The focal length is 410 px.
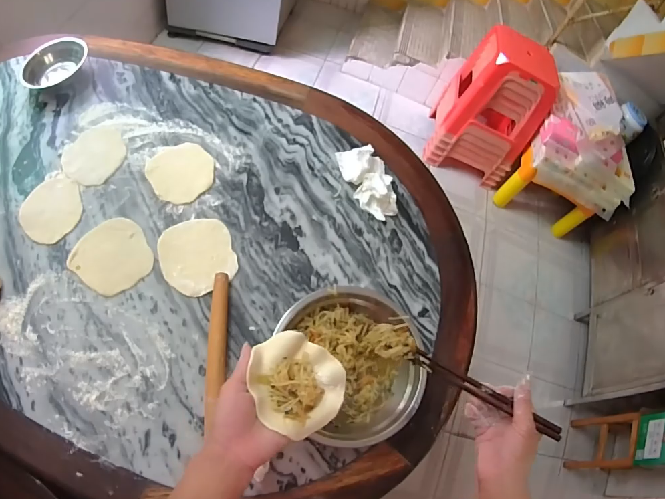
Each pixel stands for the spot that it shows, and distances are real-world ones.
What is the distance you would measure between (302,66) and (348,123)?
141.8 cm

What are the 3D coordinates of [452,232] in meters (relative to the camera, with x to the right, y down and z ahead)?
(0.215, -0.031, 0.719)

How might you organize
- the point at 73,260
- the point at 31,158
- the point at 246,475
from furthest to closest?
the point at 31,158, the point at 73,260, the point at 246,475

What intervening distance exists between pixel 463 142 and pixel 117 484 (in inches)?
68.37

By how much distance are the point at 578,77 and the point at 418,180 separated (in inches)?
48.39

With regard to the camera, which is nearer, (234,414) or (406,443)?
(234,414)

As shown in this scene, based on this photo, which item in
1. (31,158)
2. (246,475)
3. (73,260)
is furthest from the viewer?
(31,158)

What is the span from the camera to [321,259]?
25.25 inches

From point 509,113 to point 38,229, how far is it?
1.661 m

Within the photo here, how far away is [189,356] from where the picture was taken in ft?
1.740

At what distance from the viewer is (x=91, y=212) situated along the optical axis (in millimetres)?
584

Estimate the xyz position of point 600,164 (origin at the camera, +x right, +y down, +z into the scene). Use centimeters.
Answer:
(107.9, -35.4, 137.3)

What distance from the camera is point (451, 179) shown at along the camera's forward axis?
1.960 m

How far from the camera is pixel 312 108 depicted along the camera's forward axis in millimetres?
766

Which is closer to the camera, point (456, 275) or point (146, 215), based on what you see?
point (146, 215)

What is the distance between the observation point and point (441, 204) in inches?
29.27

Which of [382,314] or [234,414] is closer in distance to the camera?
[234,414]

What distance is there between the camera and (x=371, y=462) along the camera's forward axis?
530mm

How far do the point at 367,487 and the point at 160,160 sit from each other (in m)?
0.610

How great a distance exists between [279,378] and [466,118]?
4.876 ft

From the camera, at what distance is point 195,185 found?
25.03 inches

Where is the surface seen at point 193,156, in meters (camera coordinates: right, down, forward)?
(-0.233, -0.161, 0.660)

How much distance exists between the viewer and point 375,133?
767mm
